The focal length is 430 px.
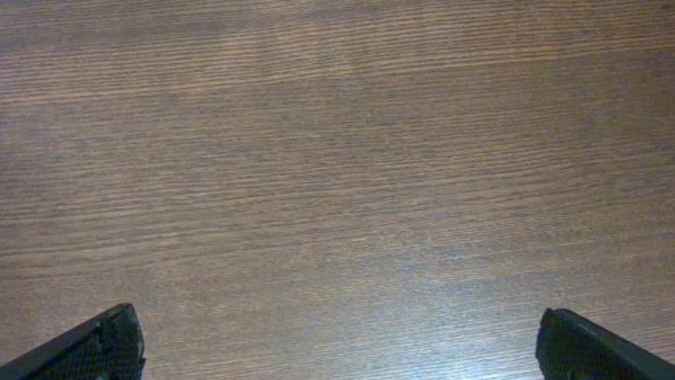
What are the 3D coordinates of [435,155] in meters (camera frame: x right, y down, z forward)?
(0.066, -0.023, 0.281)

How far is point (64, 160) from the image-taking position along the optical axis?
0.26 m

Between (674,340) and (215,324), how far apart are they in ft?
1.02

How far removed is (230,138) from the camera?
0.27 meters

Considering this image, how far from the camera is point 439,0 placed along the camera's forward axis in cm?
28.5

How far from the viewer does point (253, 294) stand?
0.27 meters

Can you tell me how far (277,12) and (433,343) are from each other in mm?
239

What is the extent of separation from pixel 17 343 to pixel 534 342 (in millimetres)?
320

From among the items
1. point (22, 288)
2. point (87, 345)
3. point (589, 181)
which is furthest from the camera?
point (589, 181)

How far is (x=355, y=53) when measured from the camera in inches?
10.98

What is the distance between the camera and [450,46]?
0.28m

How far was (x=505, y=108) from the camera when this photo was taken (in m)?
0.29

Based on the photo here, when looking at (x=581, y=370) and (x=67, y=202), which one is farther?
(x=67, y=202)

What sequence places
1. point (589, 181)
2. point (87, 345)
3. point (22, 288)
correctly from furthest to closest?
point (589, 181) > point (22, 288) > point (87, 345)

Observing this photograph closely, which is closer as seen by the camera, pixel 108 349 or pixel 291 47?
pixel 108 349

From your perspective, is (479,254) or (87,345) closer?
(87,345)

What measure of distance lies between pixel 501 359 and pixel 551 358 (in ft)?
0.70

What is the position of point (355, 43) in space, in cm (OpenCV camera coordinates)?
(1.2, -9.7, 27.9)

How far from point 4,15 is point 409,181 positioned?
0.27 meters

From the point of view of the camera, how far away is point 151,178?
26.4 centimetres

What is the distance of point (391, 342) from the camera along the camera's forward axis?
10.81 inches

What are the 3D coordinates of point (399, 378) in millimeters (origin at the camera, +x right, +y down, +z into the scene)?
(39, 120, 274)
